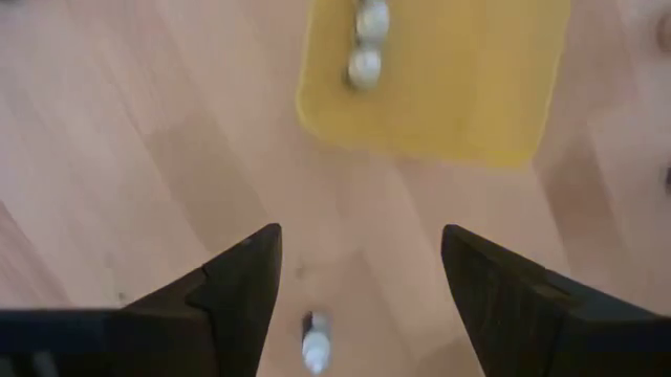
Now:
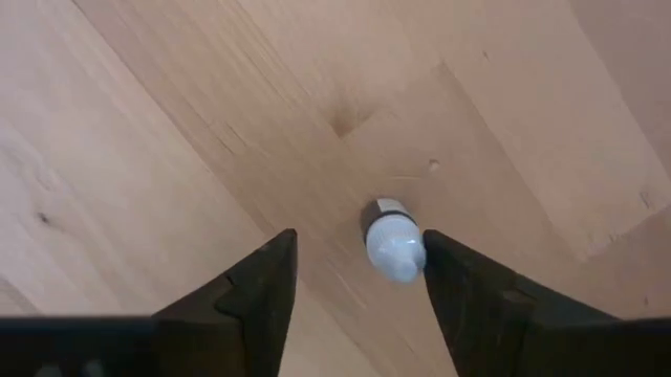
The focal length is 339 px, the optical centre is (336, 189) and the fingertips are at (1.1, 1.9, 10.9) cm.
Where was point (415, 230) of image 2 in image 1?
[327, 344]
